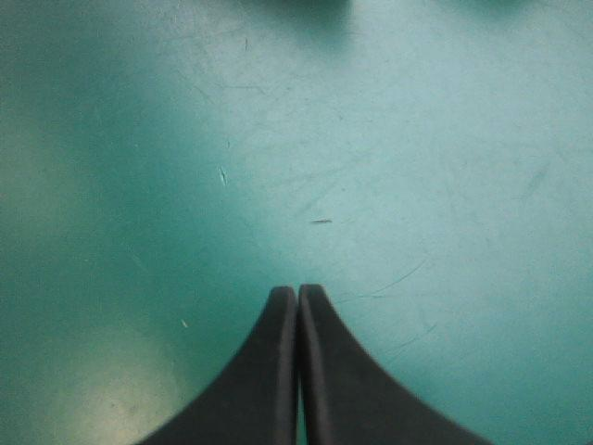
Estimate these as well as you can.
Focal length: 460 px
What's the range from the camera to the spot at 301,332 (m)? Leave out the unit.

0.095

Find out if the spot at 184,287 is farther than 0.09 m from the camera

Yes

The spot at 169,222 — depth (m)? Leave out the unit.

0.214

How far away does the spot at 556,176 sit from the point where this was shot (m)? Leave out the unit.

0.212

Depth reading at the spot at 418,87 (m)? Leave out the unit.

0.225

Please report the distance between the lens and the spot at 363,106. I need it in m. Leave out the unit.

0.224

